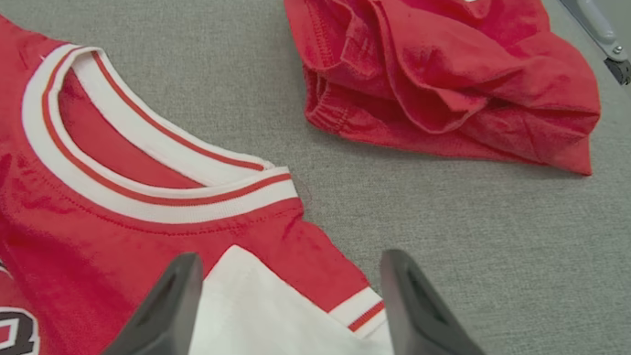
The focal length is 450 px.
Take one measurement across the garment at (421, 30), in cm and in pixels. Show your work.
Physical span ≈ 15.1 cm
Endpoints: (286, 9), (581, 56)
Apparent span = √((581 − 286)² + (56 − 9)²) = 299 px
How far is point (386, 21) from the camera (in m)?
0.194
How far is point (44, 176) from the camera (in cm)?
19.7
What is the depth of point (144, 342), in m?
0.076
